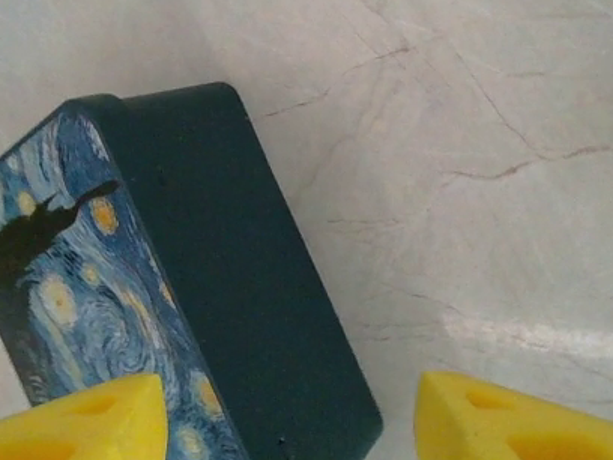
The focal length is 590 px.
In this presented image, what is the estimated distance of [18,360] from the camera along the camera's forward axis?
0.261 metres

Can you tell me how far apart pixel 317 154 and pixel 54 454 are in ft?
0.574

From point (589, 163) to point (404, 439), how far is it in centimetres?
13.8

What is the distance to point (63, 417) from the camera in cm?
7.6

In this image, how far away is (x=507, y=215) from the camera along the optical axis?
20.1cm

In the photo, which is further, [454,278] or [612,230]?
[454,278]

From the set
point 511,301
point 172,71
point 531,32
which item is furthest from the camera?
point 172,71

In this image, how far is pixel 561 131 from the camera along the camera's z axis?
0.602 ft

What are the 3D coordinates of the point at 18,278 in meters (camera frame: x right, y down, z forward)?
(-0.119, 0.020, 0.241)

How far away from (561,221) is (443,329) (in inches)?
2.42

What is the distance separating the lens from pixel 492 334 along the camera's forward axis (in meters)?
0.218

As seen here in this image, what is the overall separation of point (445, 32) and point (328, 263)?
10.3cm

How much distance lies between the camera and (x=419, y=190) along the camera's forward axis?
0.215m

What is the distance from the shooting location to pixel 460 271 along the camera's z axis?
0.217 meters

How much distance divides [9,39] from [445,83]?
0.831 ft

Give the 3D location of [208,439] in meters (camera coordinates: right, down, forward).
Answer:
(-0.033, 0.070, 0.202)

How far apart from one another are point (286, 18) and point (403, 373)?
0.148 m

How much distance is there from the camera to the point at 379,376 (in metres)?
0.252

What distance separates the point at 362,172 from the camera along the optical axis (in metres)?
0.225

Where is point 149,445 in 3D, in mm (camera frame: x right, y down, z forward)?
(-22, 31, 86)

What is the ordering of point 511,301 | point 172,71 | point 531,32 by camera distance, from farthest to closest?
point 172,71
point 511,301
point 531,32

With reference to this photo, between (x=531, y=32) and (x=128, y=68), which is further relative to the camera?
(x=128, y=68)

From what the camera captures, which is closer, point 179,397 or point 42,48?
point 179,397
